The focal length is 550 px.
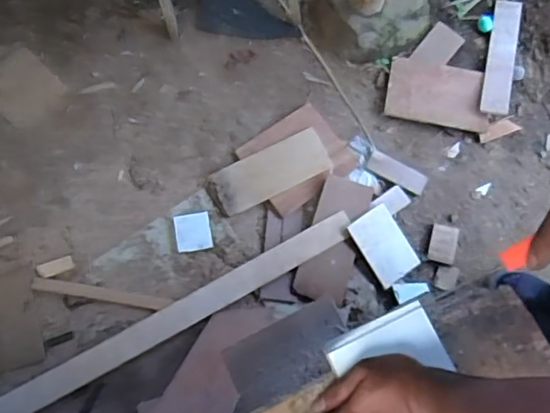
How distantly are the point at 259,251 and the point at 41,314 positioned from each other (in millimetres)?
550

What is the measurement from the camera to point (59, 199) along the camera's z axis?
1.41 meters

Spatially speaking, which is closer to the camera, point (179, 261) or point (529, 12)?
point (179, 261)

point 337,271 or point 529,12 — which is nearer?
point 337,271

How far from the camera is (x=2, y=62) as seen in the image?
1489 mm

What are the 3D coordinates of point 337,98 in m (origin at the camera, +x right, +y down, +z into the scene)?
(0.170, -0.297, 1.473)

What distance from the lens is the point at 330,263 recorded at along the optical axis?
1.33 m

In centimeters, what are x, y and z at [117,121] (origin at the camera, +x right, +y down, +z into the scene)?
(-42.7, -23.2, 146.6)

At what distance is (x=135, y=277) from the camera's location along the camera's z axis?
1.36 meters

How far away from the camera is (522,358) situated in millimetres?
547

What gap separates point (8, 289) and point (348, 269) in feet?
2.75

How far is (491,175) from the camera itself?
143.9cm

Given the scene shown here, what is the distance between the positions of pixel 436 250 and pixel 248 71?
2.245 ft

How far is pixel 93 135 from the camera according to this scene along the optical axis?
1.46 meters

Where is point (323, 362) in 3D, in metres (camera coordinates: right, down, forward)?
(0.073, 0.231, 0.832)

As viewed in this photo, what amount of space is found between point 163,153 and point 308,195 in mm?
402

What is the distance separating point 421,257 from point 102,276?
79.4 centimetres

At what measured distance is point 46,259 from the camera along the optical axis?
1361 mm

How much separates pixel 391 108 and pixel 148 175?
2.178ft

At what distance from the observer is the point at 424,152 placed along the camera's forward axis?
1445mm
